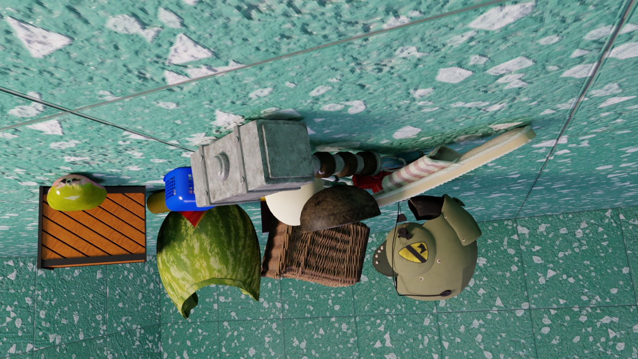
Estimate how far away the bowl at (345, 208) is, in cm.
67.7
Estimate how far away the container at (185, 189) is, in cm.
79.0
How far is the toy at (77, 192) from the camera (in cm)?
74.8
